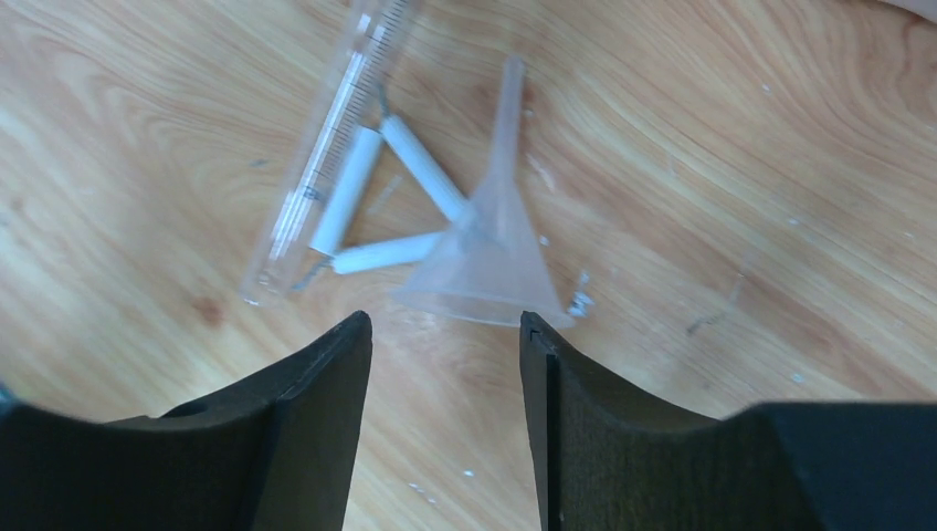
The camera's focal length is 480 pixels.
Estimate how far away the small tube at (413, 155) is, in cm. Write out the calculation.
True size ≈ 5.0 cm
Opposite edges: (384, 118), (459, 213)
Size in pixels = √((459 - 384)² + (213 - 118)²) = 121 px
Distance from the camera = focal length × true size / size in pixels = 480 × 5.0 / 121 = 19.8 cm
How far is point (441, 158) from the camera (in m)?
0.198
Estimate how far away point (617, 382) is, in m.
0.092
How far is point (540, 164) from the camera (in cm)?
18.9
